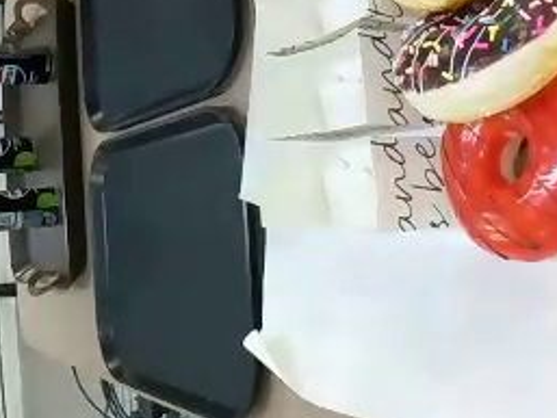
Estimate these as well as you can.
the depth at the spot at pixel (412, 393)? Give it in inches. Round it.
17 inches
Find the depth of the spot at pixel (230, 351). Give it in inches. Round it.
25 inches
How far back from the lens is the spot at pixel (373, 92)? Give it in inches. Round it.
16 inches
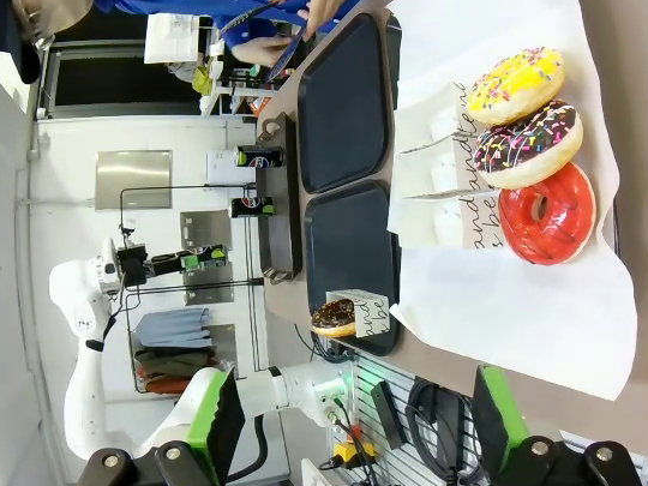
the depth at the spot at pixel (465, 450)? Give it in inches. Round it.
27 inches
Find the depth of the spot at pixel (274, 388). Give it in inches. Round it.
44 inches
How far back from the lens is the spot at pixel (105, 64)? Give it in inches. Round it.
173 inches
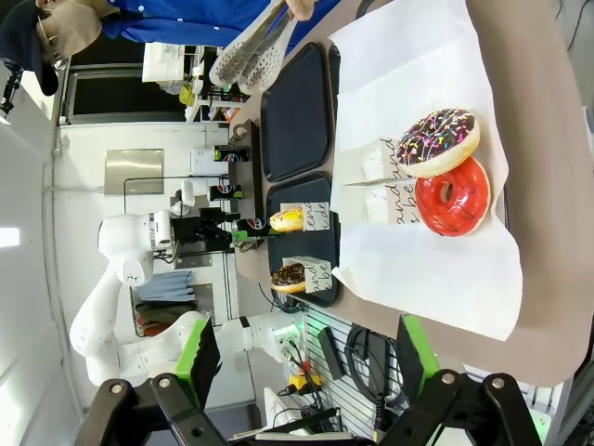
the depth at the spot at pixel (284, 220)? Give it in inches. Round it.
25 inches
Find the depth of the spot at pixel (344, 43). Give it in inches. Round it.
20 inches
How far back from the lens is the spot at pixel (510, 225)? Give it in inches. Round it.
12 inches
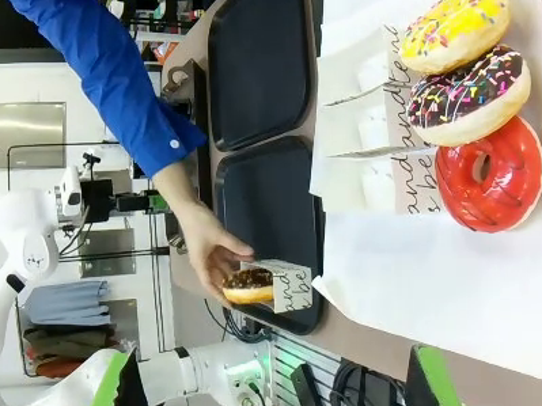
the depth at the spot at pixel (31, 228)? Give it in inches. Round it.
33 inches
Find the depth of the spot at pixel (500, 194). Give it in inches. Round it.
12 inches
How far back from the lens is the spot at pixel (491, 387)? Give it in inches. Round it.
15 inches
